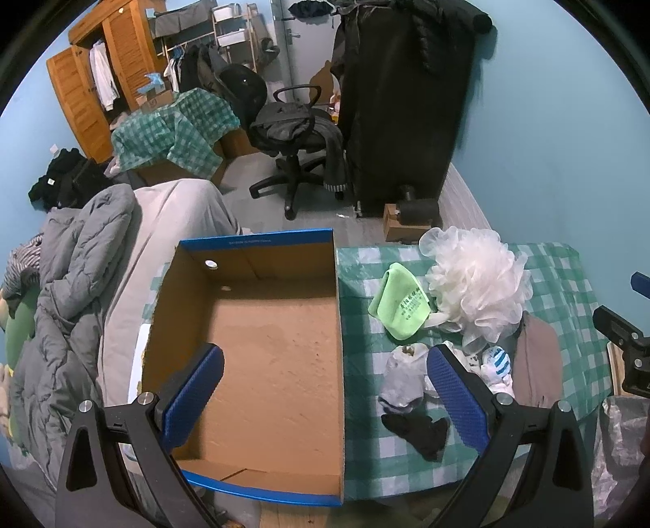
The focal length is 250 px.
how far the surface at (188, 304) from the blue cardboard box at (260, 325)
[cm] Digits only.
11.5
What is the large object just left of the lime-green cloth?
It is an open, empty cardboard box with blue edges.
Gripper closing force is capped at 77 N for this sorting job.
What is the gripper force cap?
The gripper closing force is capped at 77 N.
how far is the black sock at (419, 431) from the grey sock at (402, 382) in real life
[cm] Digits only.
7.0
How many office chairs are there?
One
Could you estimate how far the surface at (447, 255) is from the camera (cm)? Digits only.
28.6
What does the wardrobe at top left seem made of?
Wood
